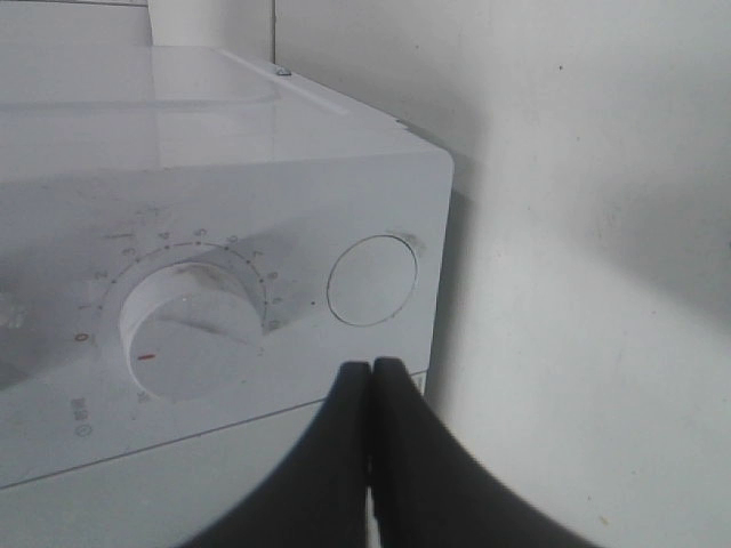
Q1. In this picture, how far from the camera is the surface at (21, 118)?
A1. 17.7 cm

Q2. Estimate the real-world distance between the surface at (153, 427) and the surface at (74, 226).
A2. 7.1 cm

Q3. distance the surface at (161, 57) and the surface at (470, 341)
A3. 23.0 cm

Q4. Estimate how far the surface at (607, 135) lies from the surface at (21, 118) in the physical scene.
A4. 17.3 cm

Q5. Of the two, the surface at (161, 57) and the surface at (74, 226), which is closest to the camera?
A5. The surface at (74, 226)

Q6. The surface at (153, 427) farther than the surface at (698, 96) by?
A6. 5.0 cm

